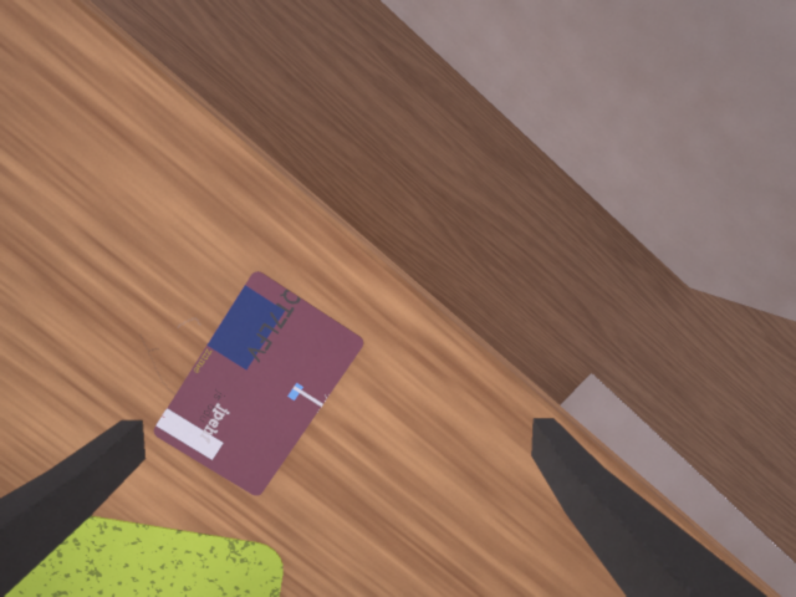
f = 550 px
> To aim the TCP right at the surface at column 281, row 448, is that up or down in the image?
Down
> How should I move, left or right, to get my gripper in line with the card?
Left
> Do we move right or left to line up with the surface at column 766, row 90?
Right
> Is the surface at column 75, row 44 positioned less than 5.2 inches from the arm's fingertips? Yes or no?
No
> What's the forward offset of the card from the fingertips along the tool axis? (in inches)
4.2 inches
> What side-to-side motion aligns the claw with the surface at column 281, row 448? (in inches)
Left: 1.4 inches
